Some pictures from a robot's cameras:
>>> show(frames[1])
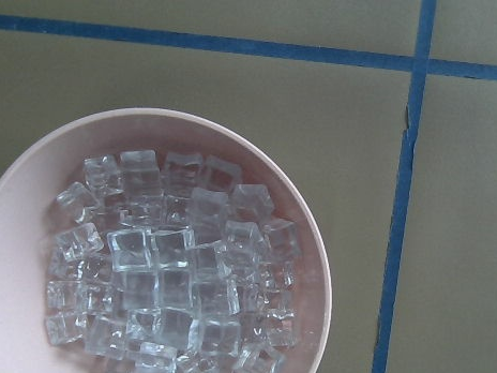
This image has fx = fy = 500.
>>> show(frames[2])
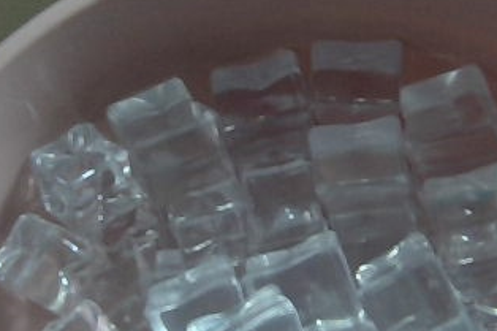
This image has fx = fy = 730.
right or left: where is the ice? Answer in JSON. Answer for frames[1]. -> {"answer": "left"}
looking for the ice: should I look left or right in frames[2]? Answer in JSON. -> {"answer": "right"}
